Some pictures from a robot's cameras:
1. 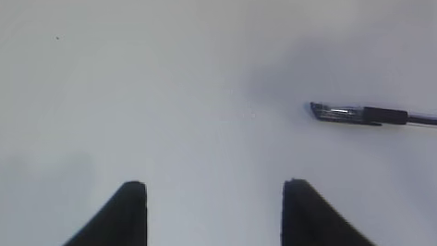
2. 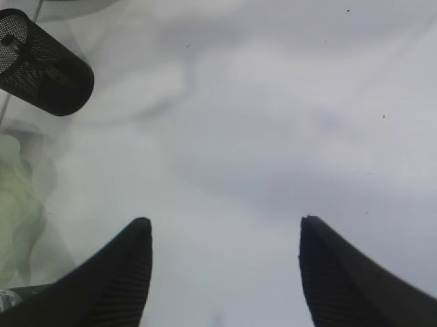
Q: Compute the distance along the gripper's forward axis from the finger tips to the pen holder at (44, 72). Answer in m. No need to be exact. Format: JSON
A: {"value_m": 0.28}
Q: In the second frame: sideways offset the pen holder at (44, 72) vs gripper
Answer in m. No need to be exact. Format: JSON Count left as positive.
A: {"left_m": 0.19}
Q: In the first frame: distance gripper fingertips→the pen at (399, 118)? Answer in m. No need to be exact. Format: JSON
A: {"value_m": 0.25}
